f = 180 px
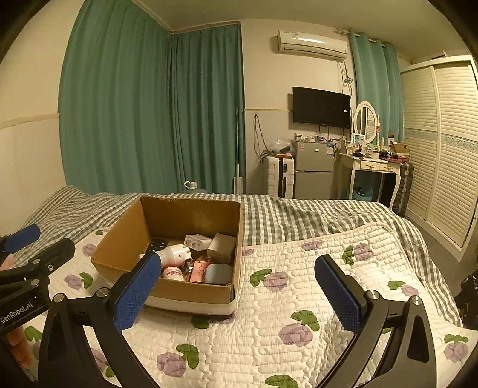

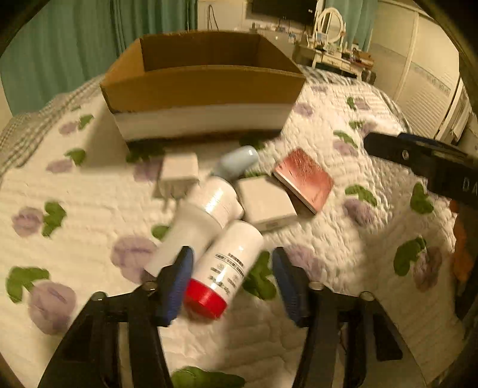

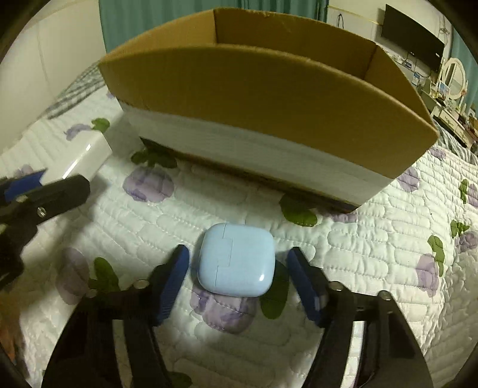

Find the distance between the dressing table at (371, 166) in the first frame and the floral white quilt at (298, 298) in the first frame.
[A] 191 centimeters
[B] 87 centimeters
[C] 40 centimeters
[A]
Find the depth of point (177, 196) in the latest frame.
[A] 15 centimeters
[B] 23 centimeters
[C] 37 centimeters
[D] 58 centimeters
[A]
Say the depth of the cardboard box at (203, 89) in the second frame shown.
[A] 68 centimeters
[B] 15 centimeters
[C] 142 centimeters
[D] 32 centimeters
[B]
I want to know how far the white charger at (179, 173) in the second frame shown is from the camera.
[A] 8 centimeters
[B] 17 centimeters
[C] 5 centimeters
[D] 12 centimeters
[B]
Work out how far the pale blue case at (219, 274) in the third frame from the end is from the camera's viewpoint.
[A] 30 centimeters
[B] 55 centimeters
[A]
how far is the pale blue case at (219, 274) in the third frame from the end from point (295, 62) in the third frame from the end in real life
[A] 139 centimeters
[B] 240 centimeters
[B]
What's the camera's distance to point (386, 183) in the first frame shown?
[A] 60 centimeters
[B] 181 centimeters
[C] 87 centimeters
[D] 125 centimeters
[B]
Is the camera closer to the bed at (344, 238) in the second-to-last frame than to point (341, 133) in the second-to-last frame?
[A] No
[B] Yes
[B]
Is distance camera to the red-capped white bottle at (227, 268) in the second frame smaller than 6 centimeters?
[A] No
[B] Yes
[A]
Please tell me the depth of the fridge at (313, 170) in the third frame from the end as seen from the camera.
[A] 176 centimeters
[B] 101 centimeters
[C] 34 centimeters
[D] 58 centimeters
[A]
